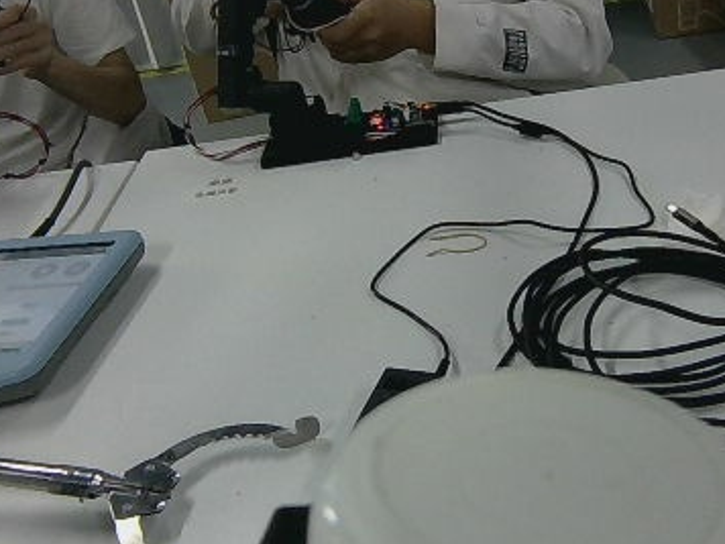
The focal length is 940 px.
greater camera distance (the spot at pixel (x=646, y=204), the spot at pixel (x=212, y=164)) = spot at pixel (x=212, y=164)
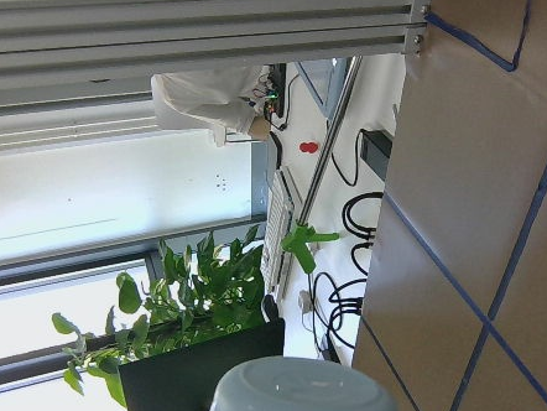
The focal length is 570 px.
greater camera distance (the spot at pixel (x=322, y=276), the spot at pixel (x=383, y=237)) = spot at pixel (x=322, y=276)
